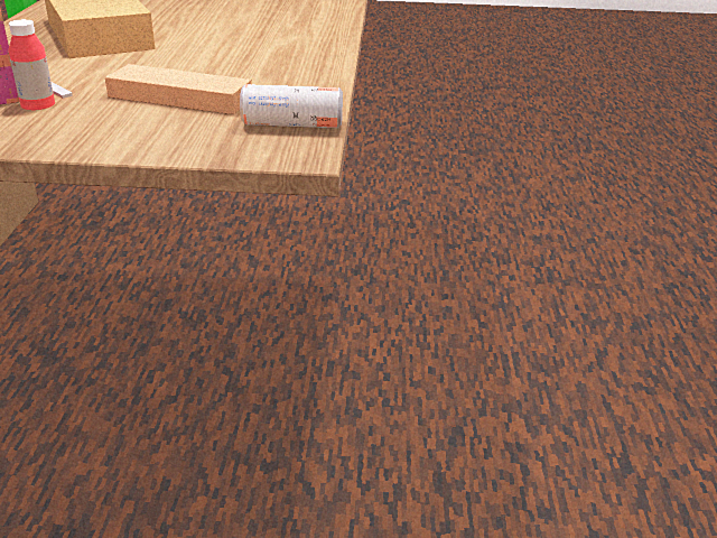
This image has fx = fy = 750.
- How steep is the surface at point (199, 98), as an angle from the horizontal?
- 90 degrees
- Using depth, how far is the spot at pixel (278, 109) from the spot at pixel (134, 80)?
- 23.8 centimeters
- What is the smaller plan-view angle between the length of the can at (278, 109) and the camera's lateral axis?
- 1 degree
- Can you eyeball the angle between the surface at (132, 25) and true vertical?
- 0 degrees
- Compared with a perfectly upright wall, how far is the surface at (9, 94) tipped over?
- 0 degrees
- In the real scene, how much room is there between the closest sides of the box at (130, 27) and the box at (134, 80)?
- 15.7 centimeters
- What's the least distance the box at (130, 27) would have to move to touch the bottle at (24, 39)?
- 18.6 centimeters
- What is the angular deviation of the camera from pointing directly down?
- 57 degrees
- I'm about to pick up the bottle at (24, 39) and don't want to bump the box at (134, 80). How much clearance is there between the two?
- 7.2 centimeters
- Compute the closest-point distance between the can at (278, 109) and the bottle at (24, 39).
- 27.7 centimeters
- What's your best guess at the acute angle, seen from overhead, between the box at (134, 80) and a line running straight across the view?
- 16 degrees
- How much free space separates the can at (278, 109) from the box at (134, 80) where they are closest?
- 1.9 centimeters
